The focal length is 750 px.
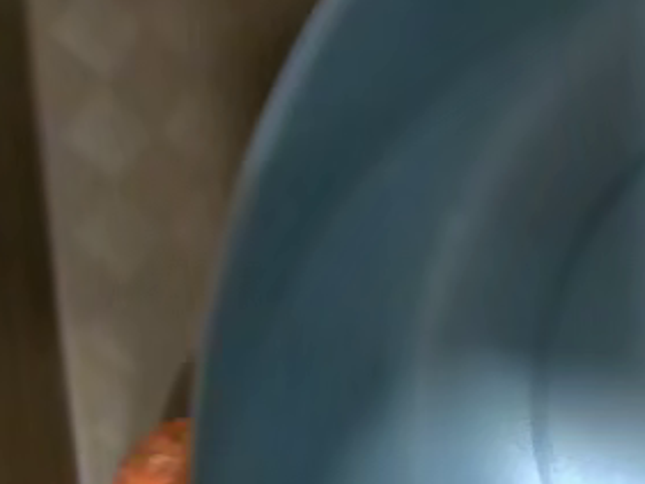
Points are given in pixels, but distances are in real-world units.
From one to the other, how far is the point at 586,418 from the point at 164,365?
2.92 inches

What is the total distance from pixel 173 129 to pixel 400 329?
0.176 feet

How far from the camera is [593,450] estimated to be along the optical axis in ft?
0.392

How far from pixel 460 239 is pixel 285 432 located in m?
0.039

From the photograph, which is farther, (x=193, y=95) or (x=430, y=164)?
(x=193, y=95)

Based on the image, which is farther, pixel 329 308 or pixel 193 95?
pixel 193 95

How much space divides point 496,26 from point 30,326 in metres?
0.096

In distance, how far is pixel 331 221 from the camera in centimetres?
10.5

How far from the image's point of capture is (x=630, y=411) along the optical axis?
0.390 feet

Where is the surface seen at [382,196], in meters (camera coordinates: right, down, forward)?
(0.009, -0.006, 0.107)

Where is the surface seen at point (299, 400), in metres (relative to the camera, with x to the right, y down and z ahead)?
(-0.003, 0.022, 0.104)

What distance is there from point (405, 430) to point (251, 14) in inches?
2.90

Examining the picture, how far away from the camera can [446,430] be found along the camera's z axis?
0.117 metres

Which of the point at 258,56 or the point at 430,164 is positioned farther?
the point at 258,56

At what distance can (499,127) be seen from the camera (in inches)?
4.32

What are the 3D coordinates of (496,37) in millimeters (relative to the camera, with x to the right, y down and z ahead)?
(25, -29, 104)

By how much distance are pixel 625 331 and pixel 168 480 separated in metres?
0.076

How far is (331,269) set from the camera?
10.6 cm

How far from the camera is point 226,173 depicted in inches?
5.22

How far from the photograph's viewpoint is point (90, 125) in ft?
0.447

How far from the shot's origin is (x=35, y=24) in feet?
0.449
